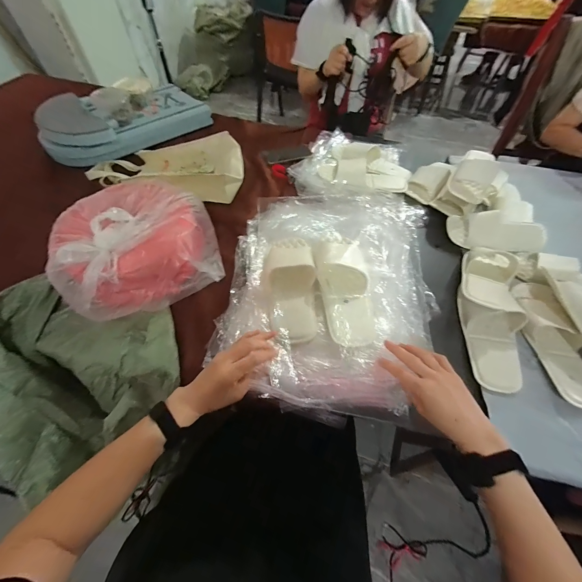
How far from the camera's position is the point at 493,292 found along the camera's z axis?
58.0 centimetres

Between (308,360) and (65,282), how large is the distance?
471 millimetres

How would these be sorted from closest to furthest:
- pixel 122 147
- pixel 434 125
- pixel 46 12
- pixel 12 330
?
pixel 12 330
pixel 122 147
pixel 46 12
pixel 434 125

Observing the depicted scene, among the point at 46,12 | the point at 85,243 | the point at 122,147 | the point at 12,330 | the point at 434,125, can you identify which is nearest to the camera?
the point at 85,243

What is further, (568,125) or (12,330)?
(568,125)

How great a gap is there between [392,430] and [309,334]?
757 mm

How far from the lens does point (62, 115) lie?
34.45 inches

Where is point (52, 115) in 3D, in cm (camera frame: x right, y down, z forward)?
(-75.1, -55.2, 85.3)

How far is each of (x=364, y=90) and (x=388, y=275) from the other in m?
0.84

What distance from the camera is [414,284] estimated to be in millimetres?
574

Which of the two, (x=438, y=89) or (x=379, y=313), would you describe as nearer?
(x=379, y=313)

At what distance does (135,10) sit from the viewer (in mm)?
1707

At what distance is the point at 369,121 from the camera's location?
1.02m

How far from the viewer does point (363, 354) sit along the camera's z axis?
48.0 cm

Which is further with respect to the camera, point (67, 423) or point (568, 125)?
point (568, 125)

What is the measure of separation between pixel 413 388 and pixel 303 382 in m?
0.17

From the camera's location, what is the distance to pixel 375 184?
803 mm

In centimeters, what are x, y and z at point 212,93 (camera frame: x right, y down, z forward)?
(-65.7, -163.9, 224.9)

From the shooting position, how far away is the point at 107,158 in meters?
0.83

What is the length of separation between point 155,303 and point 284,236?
314mm

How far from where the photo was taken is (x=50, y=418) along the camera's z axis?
1.800ft

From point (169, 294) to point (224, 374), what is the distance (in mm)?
271

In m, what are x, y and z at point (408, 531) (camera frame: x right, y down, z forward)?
(0.374, 0.761, 0.856)
